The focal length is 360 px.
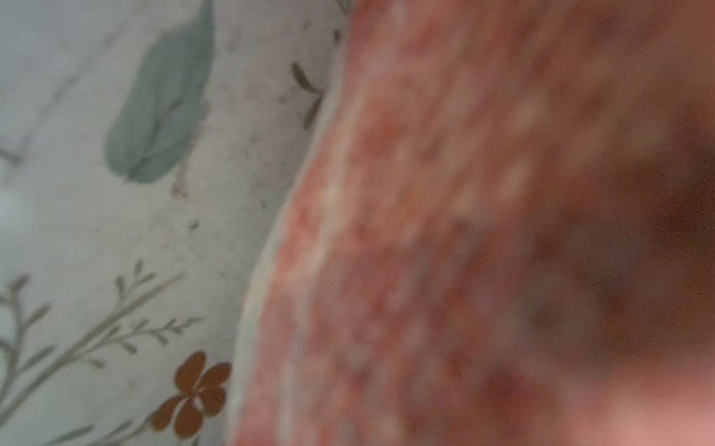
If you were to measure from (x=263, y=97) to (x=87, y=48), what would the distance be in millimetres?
28

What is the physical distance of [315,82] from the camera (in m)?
0.076

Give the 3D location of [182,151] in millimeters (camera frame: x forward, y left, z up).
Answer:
(63, 31, 12)

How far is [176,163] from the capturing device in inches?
2.46

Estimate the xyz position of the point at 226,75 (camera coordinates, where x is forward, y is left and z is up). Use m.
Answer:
(0.064, 0.023, 0.024)

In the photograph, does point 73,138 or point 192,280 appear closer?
point 73,138

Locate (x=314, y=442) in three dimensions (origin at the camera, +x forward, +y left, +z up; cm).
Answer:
(5.9, 0.7, -3.4)

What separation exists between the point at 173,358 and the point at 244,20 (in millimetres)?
62

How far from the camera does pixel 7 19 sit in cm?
4.4

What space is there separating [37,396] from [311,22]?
7.9 centimetres

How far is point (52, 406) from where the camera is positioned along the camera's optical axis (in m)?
0.059

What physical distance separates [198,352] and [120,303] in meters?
0.020

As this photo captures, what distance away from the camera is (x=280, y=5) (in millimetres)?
67

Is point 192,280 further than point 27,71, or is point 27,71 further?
point 192,280

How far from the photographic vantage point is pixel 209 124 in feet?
0.211

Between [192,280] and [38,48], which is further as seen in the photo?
[192,280]

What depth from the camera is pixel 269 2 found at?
0.066 m

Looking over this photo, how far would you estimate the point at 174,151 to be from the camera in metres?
0.062

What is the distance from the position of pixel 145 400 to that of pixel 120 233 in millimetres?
34

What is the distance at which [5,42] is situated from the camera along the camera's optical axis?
45mm

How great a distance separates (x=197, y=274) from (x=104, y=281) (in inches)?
0.63
